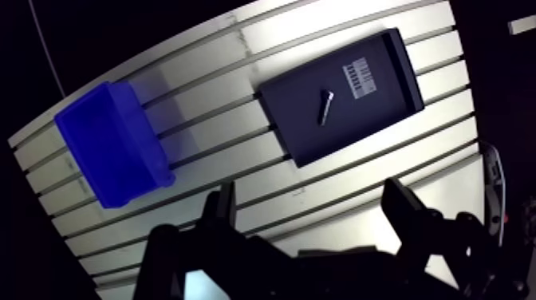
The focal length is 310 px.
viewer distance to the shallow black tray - 41.6 centimetres
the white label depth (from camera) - 40.5 centimetres
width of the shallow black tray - 12.9 centimetres
